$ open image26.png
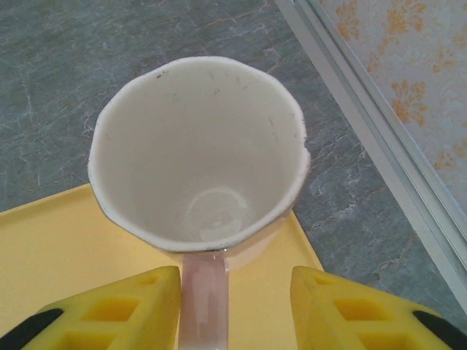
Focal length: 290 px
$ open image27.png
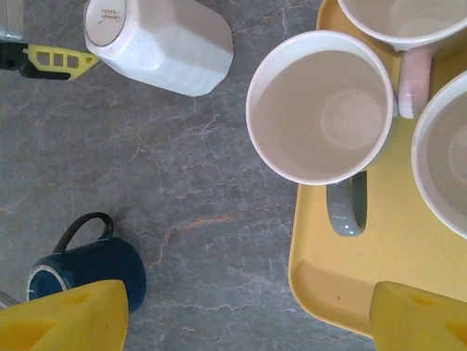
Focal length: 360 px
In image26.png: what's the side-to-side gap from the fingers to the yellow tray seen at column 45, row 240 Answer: Approximately 0.136 m to the left.
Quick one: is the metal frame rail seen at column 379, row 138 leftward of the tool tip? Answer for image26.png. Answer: no
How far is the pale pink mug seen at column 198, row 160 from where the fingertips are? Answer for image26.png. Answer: Distance is 0.068 m.
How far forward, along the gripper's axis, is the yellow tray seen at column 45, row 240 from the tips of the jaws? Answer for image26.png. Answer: 0.091 m in the pointing direction.
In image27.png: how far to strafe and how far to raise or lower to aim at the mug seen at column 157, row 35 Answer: Adjust 0.066 m to the left and 0.041 m up.
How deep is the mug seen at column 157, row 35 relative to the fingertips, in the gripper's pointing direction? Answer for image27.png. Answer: Estimated 0.204 m.
